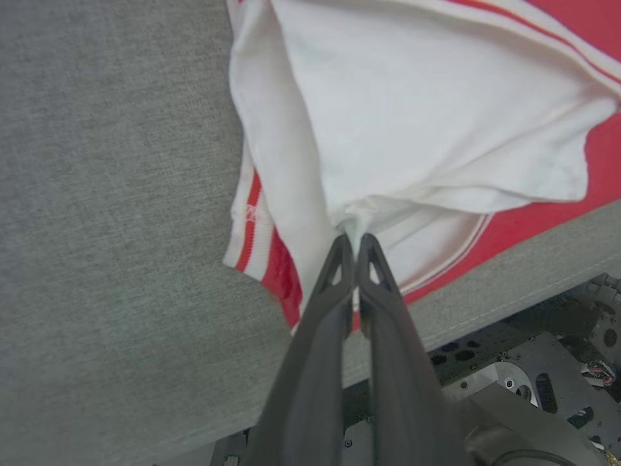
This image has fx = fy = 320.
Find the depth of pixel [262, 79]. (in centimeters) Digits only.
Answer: 11.6
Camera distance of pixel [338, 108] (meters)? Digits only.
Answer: 0.116
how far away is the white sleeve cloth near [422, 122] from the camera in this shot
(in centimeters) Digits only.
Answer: 12.2
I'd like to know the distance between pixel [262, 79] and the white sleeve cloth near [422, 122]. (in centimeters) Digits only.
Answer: 6.4
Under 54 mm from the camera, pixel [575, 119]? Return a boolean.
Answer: false
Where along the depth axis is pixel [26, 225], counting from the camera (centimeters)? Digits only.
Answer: 11.8
